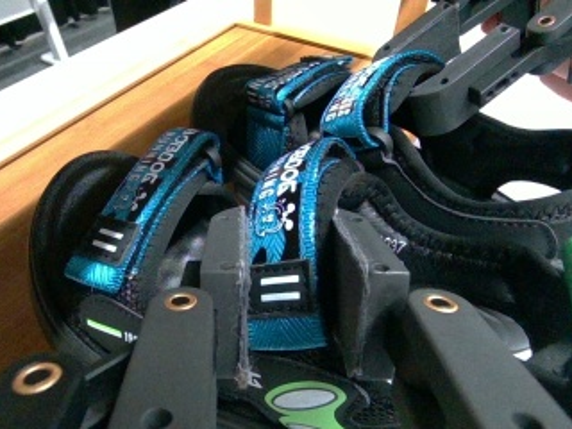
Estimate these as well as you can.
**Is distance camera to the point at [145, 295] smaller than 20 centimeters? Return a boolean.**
true

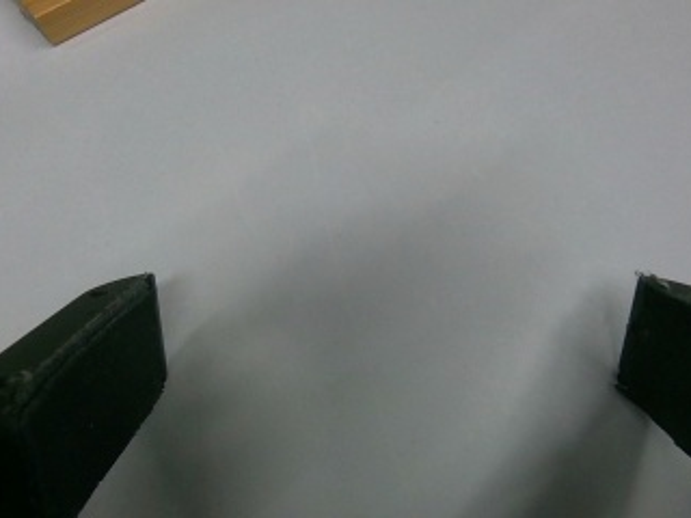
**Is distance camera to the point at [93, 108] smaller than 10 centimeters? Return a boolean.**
false

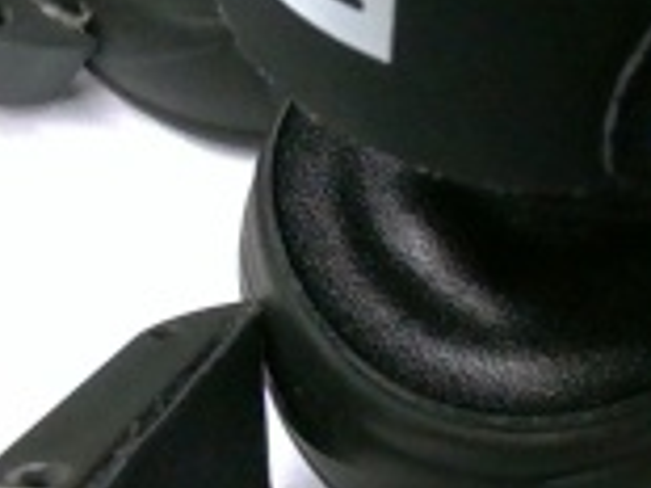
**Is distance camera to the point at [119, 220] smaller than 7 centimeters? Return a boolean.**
false

